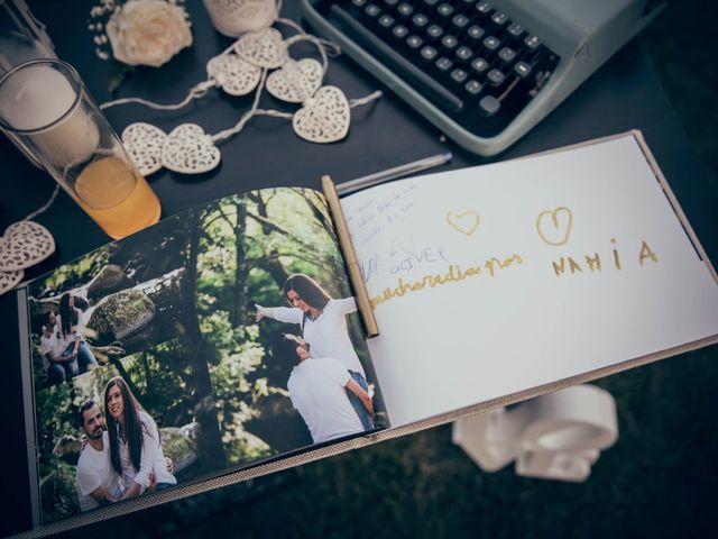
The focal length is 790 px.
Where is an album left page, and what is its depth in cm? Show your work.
Pixel: (192, 353)
Edge pixels: (30, 437), (343, 275)
Size in pixels = √((343 − 30)² + (437 − 275)²) = 352 px
Real size ≈ 27.3 cm
Depth = focal length × real size ÷ size in pixels = 790 × 27.3 ÷ 352 = 61.3 cm
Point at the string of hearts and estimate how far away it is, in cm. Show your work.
Pixel: (239, 81)
Edge pixels: (125, 146), (380, 92)
Size in pixels = √((380 − 125)² + (146 − 92)²) = 261 px
Real size ≈ 25.2 cm
Depth = focal length × real size ÷ size in pixels = 790 × 25.2 ÷ 261 = 76.3 cm
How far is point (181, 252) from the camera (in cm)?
63.2
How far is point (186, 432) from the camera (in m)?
0.588
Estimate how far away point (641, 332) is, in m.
0.661
